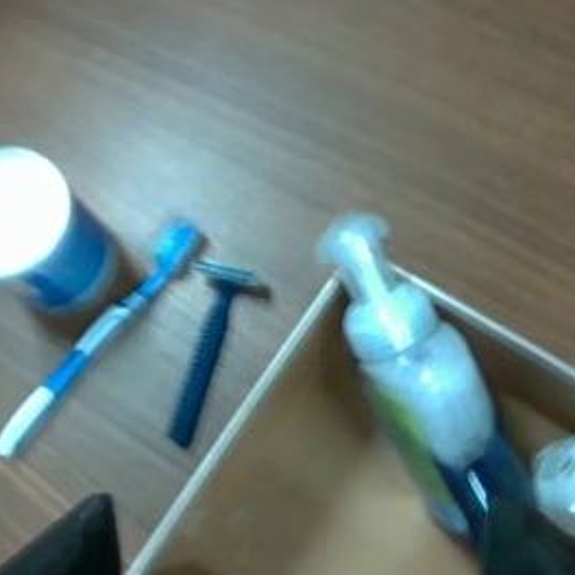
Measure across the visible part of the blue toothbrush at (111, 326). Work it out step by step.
True size ≈ 18.4 cm
Edges: (3, 457), (194, 227)
Size in the image = sqrt((194 - 3)^2 + (457 - 227)^2) = 299 px
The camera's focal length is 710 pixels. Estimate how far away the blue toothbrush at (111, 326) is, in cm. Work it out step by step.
Distance from the camera = focal length * true size / size in the image = 710 * 18.4 / 299 = 43.7 cm
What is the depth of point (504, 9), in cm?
50.2
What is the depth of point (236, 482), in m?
0.374
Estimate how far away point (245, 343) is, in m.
0.445
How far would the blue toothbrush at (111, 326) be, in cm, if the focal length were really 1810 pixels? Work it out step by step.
Distance from the camera = focal length * true size / size in the image = 1810 * 18.4 / 299 = 111.4 cm
